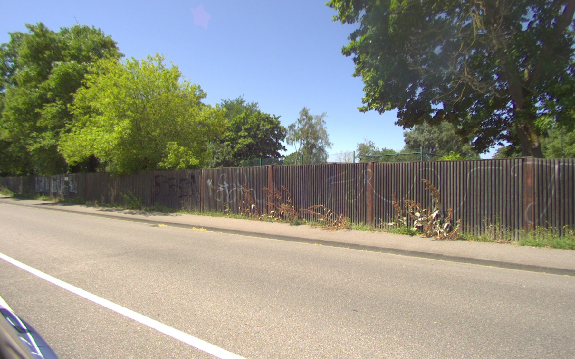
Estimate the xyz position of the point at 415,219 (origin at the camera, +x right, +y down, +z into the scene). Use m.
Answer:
(3.67, 1.10, 9.32)

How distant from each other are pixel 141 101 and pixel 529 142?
19.0 metres

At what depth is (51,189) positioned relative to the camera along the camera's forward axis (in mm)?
25465

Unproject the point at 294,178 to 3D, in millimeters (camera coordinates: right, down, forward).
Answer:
(268, -25, 11781)

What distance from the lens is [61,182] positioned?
23690 millimetres

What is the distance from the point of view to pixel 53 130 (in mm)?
20871

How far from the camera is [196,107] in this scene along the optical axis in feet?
61.9

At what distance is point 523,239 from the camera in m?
7.88

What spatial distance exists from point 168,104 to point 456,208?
15454 mm

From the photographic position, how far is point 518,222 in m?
8.01

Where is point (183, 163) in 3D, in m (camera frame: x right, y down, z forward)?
(-4.90, -0.75, 15.09)

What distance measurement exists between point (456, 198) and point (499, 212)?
1.02 metres

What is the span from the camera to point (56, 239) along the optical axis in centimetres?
871

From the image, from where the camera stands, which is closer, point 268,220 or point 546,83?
point 268,220

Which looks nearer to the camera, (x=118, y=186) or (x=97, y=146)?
(x=97, y=146)

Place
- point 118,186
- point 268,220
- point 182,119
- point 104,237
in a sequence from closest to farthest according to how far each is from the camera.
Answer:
point 104,237
point 268,220
point 182,119
point 118,186

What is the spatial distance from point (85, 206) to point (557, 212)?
73.5 feet

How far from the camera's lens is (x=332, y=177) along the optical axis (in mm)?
10917

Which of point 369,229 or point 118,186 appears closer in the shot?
point 369,229

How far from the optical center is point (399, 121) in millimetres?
18364

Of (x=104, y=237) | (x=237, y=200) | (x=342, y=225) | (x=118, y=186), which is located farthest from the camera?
(x=118, y=186)

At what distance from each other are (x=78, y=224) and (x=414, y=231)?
12271 millimetres

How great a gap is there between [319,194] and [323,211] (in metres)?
0.58
